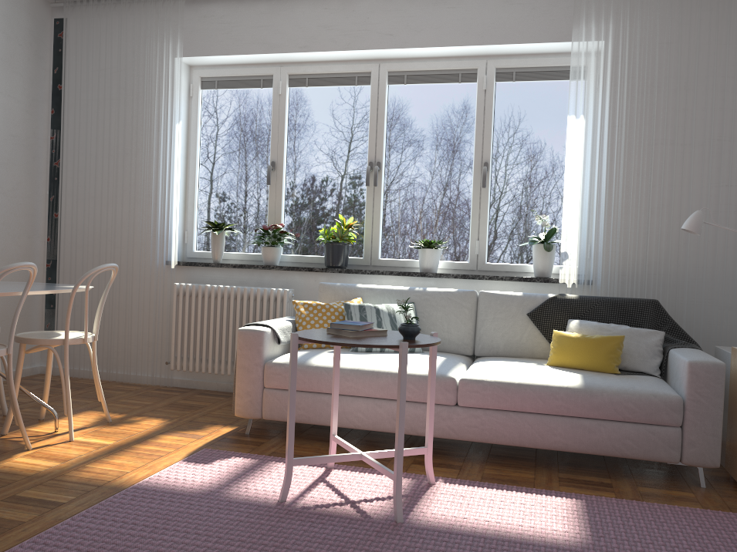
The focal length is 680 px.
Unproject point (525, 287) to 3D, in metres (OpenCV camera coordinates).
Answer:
(1.02, 0.07, 4.45)

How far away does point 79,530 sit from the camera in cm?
236

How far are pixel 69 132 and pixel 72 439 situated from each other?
2.69 meters

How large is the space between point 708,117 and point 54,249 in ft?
15.5

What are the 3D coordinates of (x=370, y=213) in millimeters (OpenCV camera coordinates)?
(17, -448, 4933)

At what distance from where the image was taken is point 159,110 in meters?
5.02

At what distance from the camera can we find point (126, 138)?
5094mm

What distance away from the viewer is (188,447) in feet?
11.4

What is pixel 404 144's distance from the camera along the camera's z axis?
491cm

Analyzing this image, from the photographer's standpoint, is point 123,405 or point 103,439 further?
point 123,405

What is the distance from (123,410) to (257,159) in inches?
81.9

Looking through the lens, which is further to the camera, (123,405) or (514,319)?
(123,405)

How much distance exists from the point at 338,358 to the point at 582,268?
1.90 metres

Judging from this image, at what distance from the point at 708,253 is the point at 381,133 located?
2279 millimetres

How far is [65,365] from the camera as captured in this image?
3.56 m

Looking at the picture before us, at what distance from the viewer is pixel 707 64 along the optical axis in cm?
409

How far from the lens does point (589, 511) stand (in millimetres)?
2775

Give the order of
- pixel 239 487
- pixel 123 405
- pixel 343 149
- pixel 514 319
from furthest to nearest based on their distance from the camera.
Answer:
pixel 343 149 > pixel 123 405 > pixel 514 319 > pixel 239 487

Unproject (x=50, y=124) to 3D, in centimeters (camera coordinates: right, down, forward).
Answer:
(-249, -119, 536)

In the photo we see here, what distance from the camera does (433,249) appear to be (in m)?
4.63

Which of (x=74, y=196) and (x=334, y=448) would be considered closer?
(x=334, y=448)

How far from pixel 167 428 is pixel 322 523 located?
165 centimetres

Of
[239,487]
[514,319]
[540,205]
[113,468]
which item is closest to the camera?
[239,487]
